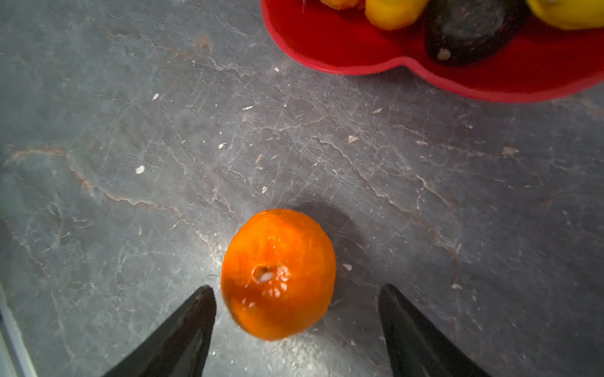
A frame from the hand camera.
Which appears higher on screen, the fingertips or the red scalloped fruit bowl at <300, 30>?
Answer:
In the image, the red scalloped fruit bowl at <300, 30> appears higher than the fingertips.
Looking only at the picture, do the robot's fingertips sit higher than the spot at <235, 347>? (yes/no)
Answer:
Yes.
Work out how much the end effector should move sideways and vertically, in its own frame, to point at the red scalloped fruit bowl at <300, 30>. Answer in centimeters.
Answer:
It's 0.4 centimeters to the right and 10.3 centimeters up in the gripper's frame.
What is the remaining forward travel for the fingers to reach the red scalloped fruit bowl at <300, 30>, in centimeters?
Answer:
Close to 7.2 centimeters.
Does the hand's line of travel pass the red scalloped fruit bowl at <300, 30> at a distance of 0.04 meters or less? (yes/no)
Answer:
no
